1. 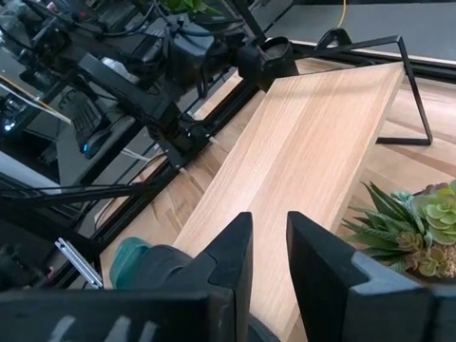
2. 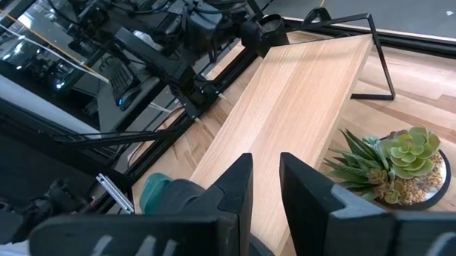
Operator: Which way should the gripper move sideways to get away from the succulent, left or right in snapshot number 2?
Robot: Left.
